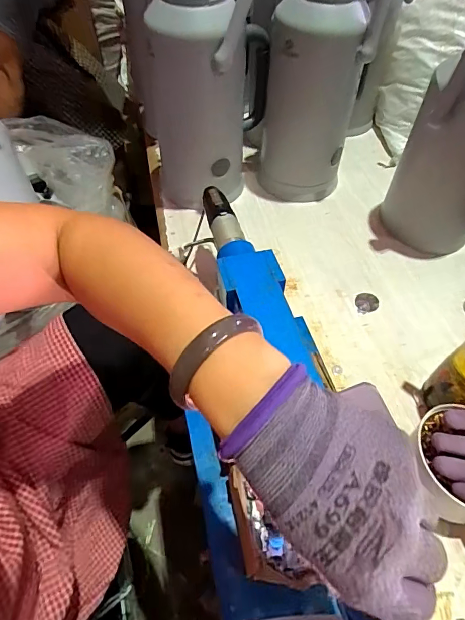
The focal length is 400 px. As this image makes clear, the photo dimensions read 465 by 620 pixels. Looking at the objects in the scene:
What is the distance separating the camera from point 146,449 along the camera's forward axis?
45.92 inches

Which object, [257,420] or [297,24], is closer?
[257,420]

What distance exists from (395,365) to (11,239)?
51.3 centimetres

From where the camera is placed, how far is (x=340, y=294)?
65.8cm

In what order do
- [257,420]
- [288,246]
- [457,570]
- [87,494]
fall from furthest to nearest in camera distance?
[288,246]
[87,494]
[457,570]
[257,420]

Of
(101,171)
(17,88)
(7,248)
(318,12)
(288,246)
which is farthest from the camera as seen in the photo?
(17,88)

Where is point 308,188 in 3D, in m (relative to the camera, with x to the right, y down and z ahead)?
(0.153, -0.246, 0.773)

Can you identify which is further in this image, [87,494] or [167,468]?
[167,468]

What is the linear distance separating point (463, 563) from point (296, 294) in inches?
15.20

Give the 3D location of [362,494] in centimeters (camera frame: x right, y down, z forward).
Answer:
(5.9, 8.1, 18.9)

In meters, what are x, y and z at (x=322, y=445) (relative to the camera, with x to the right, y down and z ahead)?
(0.044, 0.064, 0.202)

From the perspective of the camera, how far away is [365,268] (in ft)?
2.28

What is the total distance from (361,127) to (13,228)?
2.895 feet

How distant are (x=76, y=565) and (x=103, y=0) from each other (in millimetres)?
2175

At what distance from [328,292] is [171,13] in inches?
18.93

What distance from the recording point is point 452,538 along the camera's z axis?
0.47 metres

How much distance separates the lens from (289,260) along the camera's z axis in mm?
691

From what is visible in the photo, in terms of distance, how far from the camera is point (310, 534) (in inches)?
7.58

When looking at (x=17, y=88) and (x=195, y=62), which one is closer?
(x=195, y=62)

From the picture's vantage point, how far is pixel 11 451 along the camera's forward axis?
50.9 centimetres

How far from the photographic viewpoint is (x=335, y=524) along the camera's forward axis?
0.617 feet

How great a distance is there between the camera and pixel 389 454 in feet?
0.66

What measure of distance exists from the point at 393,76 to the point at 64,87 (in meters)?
0.95
